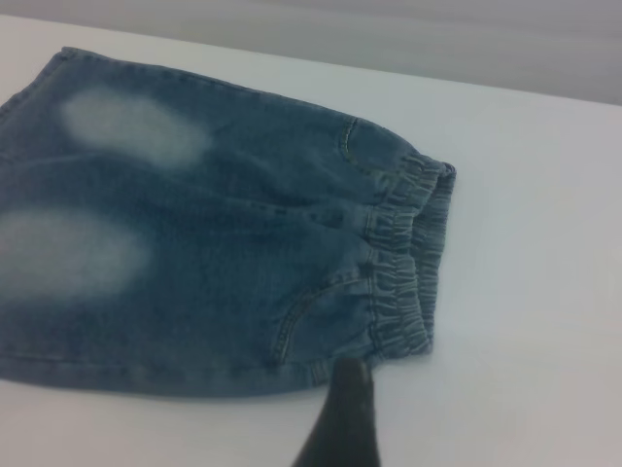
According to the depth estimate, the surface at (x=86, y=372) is 468 millimeters from the camera.
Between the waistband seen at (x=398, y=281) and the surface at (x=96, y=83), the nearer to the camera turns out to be the waistband seen at (x=398, y=281).
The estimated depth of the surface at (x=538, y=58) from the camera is 774 millimeters.
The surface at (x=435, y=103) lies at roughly 710 millimeters from the camera.
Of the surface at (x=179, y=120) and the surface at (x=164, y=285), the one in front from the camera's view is the surface at (x=164, y=285).
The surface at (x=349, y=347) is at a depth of 463 millimeters.
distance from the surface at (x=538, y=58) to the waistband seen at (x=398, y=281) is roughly 449 millimeters
